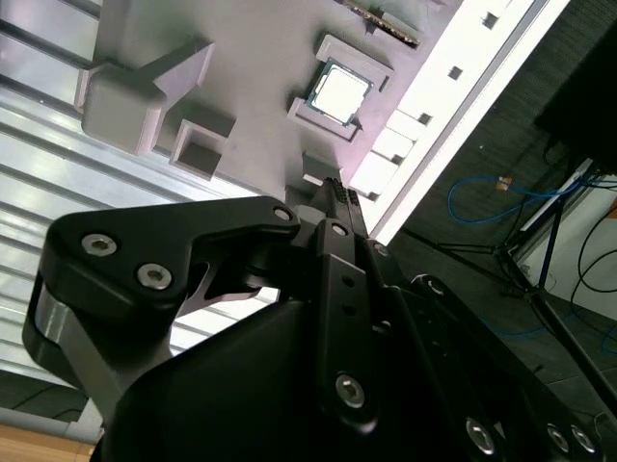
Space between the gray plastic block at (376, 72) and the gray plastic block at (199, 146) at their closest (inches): 3
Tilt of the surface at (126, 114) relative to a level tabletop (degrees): 1
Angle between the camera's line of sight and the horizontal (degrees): 56
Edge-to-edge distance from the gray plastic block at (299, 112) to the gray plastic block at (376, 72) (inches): 1
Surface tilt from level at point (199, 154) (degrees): 87
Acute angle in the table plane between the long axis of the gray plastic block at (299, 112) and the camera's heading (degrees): 65
